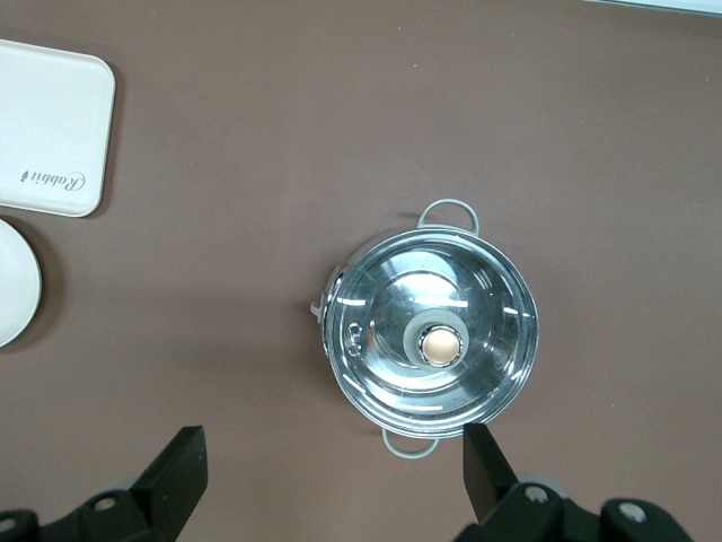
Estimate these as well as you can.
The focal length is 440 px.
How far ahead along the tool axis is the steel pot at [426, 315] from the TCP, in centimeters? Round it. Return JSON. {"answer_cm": 30}
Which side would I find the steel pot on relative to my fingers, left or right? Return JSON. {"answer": "right"}
